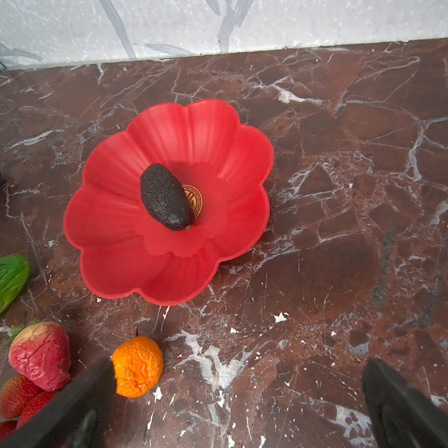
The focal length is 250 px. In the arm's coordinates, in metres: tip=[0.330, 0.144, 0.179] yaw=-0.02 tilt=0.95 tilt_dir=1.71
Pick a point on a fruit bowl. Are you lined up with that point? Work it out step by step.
Fruit bowl: pixel (154, 262)
Where the gripper would land, going straight down: (272, 363)
Error right in the picture ≈ -0.132 m
Error up in the picture ≈ 0.101 m
Picture right, in the arm's axes = (cos(yaw), sin(yaw)) = (cos(-0.02), sin(-0.02)) = (1.000, -0.020)
Picture up, in the arm's axes = (-sin(yaw), cos(yaw)) = (0.020, 1.000)
Move = error right · picture right + error up · picture up = -0.132 · (1.000, -0.020) + 0.101 · (0.020, 1.000) = (-0.130, 0.104) m
Goal = tip + move = (0.330, 0.144) + (-0.130, 0.104) = (0.200, 0.248) m
Length of the move = √((-0.130)² + 0.104²) = 0.166 m
Lined up (within 0.02 m)? 0.166 ≥ 0.02, so no
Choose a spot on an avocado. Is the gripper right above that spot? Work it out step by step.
Avocado: pixel (164, 199)
Where the gripper would land, going straight down: (272, 363)
Error right in the picture ≈ -0.107 m
Error up in the picture ≈ 0.157 m
Picture right, in the arm's axes = (cos(yaw), sin(yaw)) = (cos(-0.02), sin(-0.02)) = (1.000, -0.020)
Picture up, in the arm's axes = (-sin(yaw), cos(yaw)) = (0.020, 1.000)
Move = error right · picture right + error up · picture up = -0.107 · (1.000, -0.020) + 0.157 · (0.020, 1.000) = (-0.104, 0.159) m
Goal = tip + move = (0.330, 0.144) + (-0.104, 0.159) = (0.226, 0.303) m
Length of the move = √((-0.104)² + 0.159²) = 0.190 m
Lined up (within 0.02 m)? 0.190 ≥ 0.02, so no
